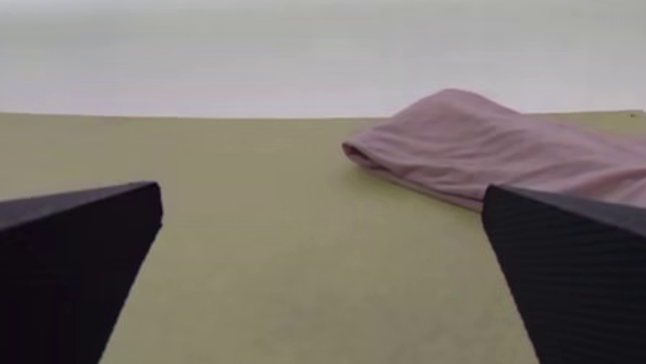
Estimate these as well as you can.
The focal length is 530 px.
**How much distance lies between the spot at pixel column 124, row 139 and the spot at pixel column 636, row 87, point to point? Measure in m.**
0.621 metres.

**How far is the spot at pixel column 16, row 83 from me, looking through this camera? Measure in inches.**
27.0 inches.

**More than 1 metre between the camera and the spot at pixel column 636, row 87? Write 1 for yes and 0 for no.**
0

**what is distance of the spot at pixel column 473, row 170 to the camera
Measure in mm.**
401 millimetres.

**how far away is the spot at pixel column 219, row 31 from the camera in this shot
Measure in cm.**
61.1 centimetres.

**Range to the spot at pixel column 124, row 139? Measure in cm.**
55.1 centimetres.

